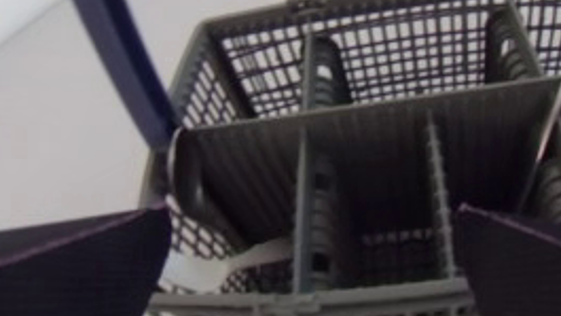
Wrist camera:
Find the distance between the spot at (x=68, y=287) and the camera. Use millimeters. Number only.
70
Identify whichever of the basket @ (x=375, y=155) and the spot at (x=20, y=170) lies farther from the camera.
spot at (x=20, y=170)
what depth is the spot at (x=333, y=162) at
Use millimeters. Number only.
201
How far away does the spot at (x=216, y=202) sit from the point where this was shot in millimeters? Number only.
223
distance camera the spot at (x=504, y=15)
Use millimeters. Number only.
206
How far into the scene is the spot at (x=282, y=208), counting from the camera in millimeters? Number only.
234
